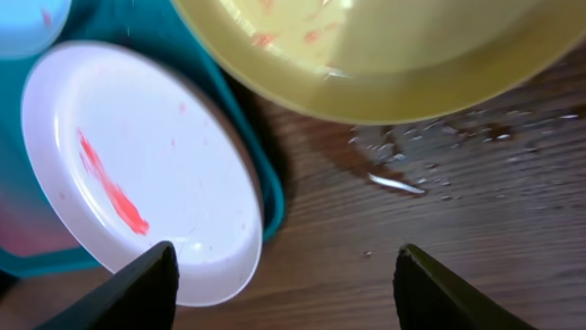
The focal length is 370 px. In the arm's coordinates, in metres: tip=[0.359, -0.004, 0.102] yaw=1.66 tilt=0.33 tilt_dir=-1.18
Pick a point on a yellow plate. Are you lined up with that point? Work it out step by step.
Yellow plate: at (380, 24)
Spot straight below the gripper: (345, 115)
Offset right in the picture ~ 0.008 m
Offset up in the picture ~ 0.038 m
Picture right, in the arm's axes = (cos(yaw), sin(yaw)) = (cos(1.66), sin(1.66)) = (-0.089, 0.996)
Picture up, in the arm's axes = (-sin(yaw), cos(yaw)) = (-0.996, -0.089)
Move = offset right * picture right + offset up * picture up = 0.008 * (-0.089, 0.996) + 0.038 * (-0.996, -0.089) = (-0.039, 0.005) m
Target = tip + move = (0.359, -0.004) + (-0.039, 0.005) = (0.320, 0.001) m
Distance to move = sqrt((-0.039)**2 + 0.005**2) = 0.039 m
Lined up (within 0.02 m)? 0.039 >= 0.02, so no
